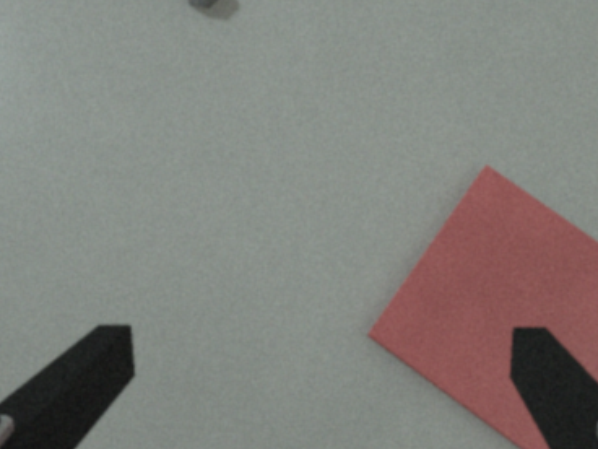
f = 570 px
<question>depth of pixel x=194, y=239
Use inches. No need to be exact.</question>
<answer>About 11 in.</answer>
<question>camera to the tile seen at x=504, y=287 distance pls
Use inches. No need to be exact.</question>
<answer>About 11 in.</answer>
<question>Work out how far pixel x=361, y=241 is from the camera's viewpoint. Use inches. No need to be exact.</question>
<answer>About 11 in.</answer>
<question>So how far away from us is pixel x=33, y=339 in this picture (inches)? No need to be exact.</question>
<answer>About 11 in.</answer>
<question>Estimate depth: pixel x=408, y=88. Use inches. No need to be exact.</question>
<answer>About 12 in.</answer>
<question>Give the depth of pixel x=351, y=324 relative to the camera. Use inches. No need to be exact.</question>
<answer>About 11 in.</answer>
